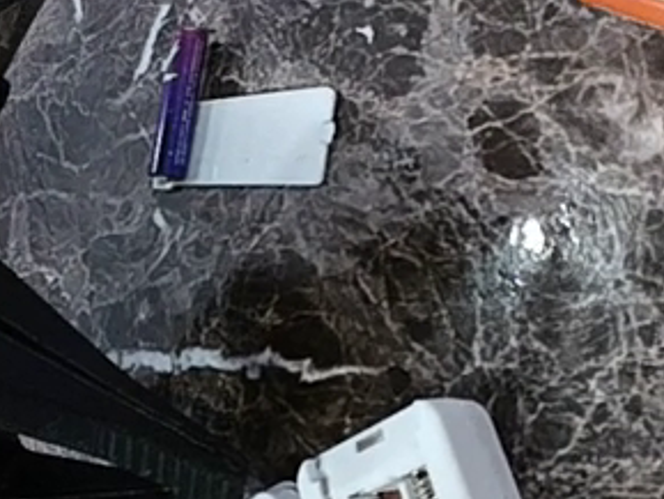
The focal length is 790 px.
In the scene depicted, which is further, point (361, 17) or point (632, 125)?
point (361, 17)

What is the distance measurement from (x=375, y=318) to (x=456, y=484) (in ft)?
0.166

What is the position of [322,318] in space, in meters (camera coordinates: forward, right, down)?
(0.176, -0.002, 0.015)

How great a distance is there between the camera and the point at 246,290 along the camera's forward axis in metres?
0.193

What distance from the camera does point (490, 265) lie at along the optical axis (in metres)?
0.151

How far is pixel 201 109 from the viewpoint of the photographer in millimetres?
215

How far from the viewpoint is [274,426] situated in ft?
0.590

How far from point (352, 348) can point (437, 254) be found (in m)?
0.028

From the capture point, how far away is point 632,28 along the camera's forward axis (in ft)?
0.453

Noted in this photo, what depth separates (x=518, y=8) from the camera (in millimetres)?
155

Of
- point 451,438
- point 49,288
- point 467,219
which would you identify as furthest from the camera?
point 49,288

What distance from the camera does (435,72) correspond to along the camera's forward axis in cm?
16.6

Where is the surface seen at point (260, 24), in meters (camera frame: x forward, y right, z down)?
(0.206, -0.018, -0.061)

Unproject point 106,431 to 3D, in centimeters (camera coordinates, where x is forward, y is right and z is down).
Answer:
(14.6, -4.4, 3.5)

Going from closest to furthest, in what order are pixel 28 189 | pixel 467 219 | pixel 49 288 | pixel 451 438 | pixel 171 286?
1. pixel 451 438
2. pixel 467 219
3. pixel 171 286
4. pixel 49 288
5. pixel 28 189

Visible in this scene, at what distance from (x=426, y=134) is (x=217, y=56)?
0.078m

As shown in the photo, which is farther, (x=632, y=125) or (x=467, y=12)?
(x=467, y=12)

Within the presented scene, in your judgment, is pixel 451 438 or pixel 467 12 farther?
pixel 467 12

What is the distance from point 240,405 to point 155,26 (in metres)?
0.125

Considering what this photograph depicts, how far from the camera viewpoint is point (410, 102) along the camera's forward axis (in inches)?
6.68

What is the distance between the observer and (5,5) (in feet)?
0.395

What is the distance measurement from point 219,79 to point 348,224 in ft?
0.216

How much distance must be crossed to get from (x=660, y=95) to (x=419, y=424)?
73 mm
